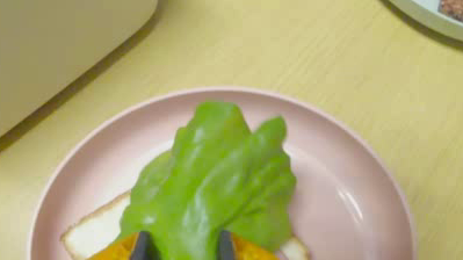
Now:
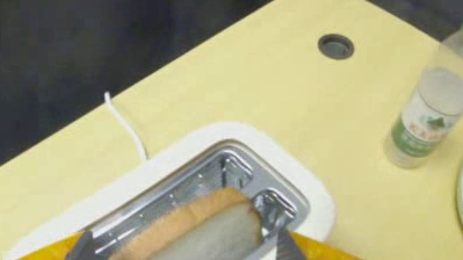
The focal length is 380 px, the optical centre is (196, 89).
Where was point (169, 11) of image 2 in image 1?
out of view
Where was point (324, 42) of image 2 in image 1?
out of view
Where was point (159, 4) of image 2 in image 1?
out of view
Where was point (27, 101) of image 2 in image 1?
out of view
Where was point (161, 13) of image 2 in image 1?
out of view
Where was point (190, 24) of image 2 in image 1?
out of view
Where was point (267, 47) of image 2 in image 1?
out of view
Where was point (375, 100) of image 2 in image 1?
out of view
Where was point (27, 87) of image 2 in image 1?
out of view
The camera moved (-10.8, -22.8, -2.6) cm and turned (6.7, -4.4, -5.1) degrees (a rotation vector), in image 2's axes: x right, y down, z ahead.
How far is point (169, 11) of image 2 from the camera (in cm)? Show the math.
Same point in image 1: out of view, so can't triangulate
Depth by eye ~ 72.9 cm
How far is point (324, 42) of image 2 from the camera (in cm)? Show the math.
Same point in image 1: out of view, so can't triangulate
Depth by eye ~ 55.4 cm
